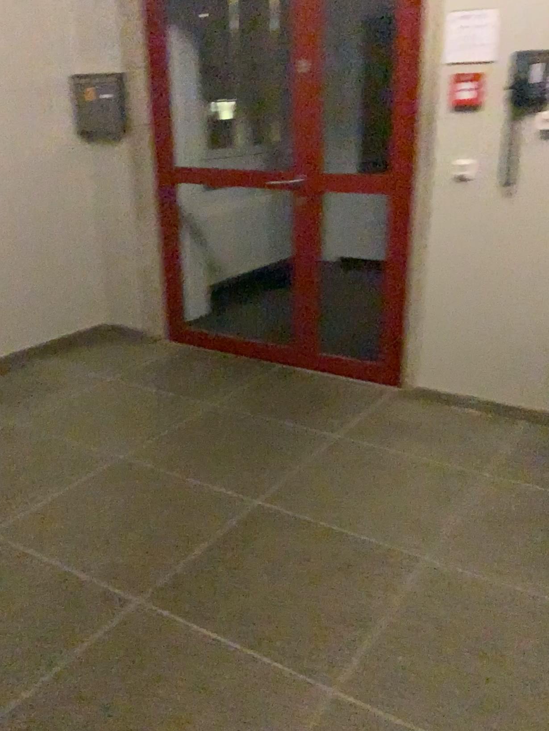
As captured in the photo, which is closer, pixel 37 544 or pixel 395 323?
pixel 37 544

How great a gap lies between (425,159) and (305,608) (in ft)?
7.19

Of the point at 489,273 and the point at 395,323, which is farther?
the point at 395,323

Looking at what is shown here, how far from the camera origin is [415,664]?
1.94 meters

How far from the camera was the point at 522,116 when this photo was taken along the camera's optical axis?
3041mm

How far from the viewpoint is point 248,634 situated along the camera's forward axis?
2.06 m

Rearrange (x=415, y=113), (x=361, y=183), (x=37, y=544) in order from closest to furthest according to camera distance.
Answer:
(x=37, y=544), (x=415, y=113), (x=361, y=183)

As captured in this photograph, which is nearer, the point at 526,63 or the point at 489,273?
the point at 526,63

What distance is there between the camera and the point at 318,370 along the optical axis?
394cm

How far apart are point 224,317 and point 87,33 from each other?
6.31 feet

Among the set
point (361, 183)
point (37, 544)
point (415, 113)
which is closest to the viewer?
point (37, 544)

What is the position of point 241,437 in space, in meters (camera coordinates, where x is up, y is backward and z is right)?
(-0.33, -3.28, -0.15)

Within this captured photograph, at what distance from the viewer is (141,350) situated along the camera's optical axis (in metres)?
4.40

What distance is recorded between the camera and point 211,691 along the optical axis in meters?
1.86

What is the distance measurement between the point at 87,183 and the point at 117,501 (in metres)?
2.36

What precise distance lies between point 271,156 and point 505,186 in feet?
6.12

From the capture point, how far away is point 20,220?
13.7 feet

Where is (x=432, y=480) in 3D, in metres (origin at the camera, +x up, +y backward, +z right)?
(-0.47, -2.88, 0.64)

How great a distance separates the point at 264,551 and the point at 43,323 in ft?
8.40

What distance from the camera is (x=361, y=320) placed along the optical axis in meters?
4.53

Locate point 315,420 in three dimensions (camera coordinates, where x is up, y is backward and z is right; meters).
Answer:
(-0.27, -3.44, 0.20)

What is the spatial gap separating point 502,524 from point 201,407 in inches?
63.9

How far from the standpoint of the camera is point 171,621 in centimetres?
212
